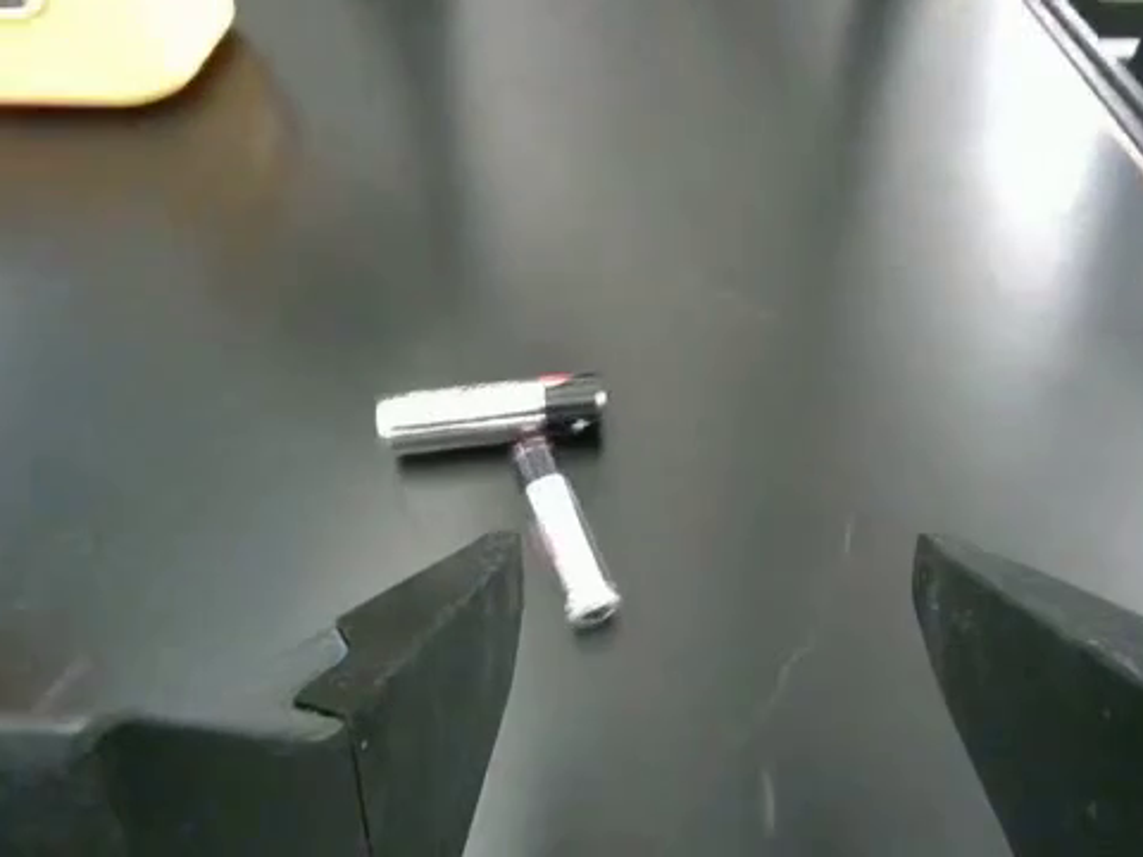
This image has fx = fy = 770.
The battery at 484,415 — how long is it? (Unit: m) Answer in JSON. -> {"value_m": 0.054}
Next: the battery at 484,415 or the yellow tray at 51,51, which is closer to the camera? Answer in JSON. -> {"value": "battery"}
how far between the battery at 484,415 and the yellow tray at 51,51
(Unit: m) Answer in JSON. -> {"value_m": 0.229}
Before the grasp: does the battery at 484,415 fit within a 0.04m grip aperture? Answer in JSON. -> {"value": true}
